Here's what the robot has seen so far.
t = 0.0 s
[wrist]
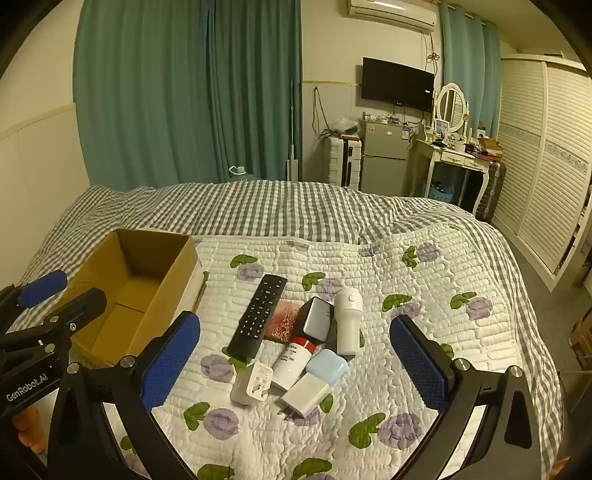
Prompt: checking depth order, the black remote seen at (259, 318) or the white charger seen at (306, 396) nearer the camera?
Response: the white charger

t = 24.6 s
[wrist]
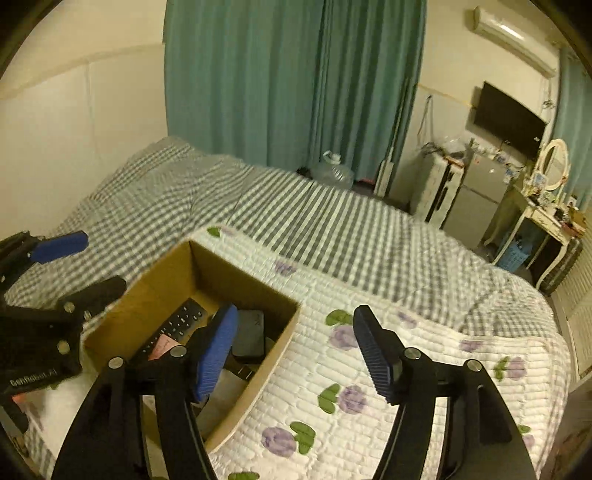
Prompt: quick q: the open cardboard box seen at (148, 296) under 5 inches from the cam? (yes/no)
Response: no

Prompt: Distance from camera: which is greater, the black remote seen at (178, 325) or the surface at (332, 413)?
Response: the black remote seen at (178, 325)

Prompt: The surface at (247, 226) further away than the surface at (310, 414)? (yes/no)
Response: yes

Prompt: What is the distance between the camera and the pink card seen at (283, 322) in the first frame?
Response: about 13.5 inches

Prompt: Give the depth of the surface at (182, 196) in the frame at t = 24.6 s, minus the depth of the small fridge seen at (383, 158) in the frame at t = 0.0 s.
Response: -49.6 inches

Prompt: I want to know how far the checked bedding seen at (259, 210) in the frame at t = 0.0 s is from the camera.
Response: about 20.8 inches

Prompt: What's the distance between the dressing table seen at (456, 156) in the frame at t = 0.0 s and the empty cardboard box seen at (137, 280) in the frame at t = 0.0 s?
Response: about 88.1 inches

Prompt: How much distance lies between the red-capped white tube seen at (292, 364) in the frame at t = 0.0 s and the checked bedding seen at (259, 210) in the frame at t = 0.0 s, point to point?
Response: about 14.2 inches

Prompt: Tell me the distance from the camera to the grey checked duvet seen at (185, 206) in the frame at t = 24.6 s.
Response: about 18.3 inches

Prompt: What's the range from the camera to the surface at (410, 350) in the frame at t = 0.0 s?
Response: about 3.0 inches

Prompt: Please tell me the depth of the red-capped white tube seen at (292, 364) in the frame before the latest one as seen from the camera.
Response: about 10.6 inches

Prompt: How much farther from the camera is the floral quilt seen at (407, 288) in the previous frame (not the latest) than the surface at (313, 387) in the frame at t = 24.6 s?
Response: 3.0 inches

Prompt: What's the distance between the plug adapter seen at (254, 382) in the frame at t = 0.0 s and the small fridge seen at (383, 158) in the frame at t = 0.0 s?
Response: about 76.1 inches

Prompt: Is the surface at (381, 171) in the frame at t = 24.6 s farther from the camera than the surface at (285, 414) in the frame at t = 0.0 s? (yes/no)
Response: yes

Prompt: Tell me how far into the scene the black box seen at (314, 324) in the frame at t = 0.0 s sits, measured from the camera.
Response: about 12.3 inches

